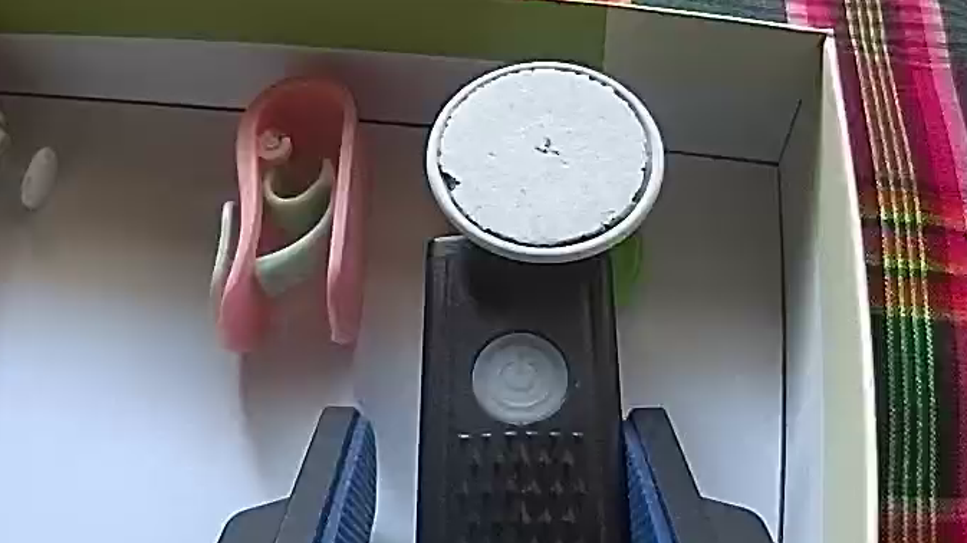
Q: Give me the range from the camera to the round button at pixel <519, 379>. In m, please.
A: The camera sees the round button at pixel <519, 379> at a depth of 0.115 m.
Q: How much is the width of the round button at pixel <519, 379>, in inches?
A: In reality, the round button at pixel <519, 379> is 0.5 in wide.
